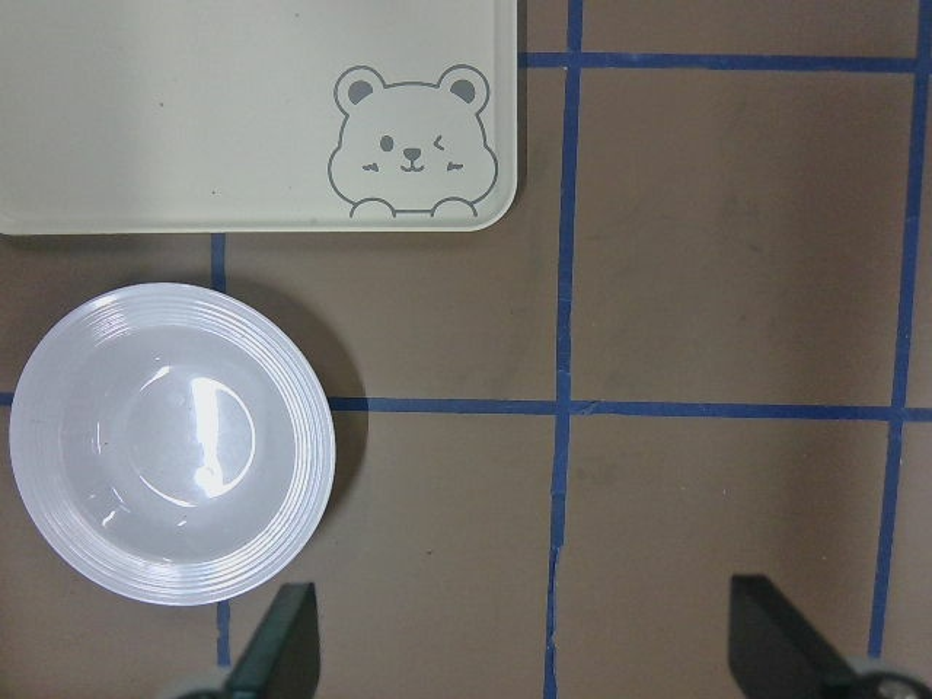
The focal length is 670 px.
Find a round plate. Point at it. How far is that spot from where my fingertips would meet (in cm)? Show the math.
Where the fingertips would meet: pixel (520, 598), depth ≈ 16.0 cm
Round plate: pixel (172, 450), depth ≈ 48.5 cm
Ahead = object depth - fingertip depth = 48.5 - 16.0 = 32.5 cm
Right of the fingertips ≈ -22.9 cm
Down from the fingertips ≈ 1.6 cm
Total distance = sqrt(ahead^2 + right^2 + down^2) = sqrt(32.5^2 + (-22.9)^2 + 1.6^2) = 39.8 cm
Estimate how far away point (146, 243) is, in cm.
47.4
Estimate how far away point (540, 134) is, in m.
0.462
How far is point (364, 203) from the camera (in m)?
0.467
